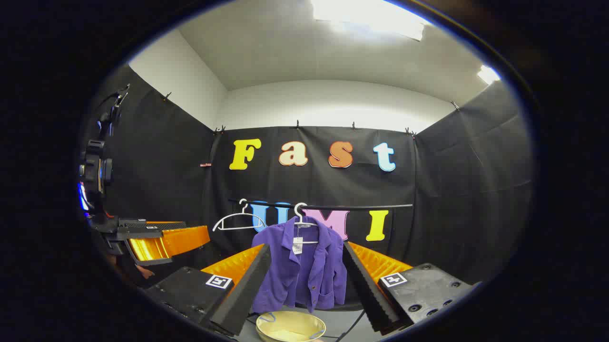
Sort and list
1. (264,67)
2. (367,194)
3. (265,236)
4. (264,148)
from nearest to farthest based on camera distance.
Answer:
1. (265,236)
2. (367,194)
3. (264,148)
4. (264,67)

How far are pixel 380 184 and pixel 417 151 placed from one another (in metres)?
0.545

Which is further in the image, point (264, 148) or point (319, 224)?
point (264, 148)

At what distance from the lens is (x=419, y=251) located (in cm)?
76.9

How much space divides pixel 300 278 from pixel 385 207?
0.509 meters

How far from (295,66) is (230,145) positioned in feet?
5.251

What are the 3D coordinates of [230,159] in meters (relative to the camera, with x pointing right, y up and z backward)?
(-0.671, 0.151, -1.218)

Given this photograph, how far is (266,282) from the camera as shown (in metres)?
0.485

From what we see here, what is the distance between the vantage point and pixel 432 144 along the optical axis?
945 millimetres

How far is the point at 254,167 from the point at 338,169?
0.671 m

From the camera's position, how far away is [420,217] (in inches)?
35.26

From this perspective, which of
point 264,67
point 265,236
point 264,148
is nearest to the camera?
point 265,236

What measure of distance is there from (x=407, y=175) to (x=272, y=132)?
124.5cm

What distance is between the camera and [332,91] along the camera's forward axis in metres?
1.797

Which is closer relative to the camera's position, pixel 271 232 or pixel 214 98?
pixel 271 232

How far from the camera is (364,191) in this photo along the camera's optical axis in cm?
107.1

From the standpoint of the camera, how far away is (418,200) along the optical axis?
3.162ft

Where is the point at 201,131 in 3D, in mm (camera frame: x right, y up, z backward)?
(-968, 458, -1111)

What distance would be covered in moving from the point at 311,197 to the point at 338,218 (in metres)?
0.258

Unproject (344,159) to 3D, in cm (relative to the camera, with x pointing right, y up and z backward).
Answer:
(30.0, 13.8, -115.8)

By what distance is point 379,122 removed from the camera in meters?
1.561

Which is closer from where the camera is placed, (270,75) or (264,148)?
(264,148)

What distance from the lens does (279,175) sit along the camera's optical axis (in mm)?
1156
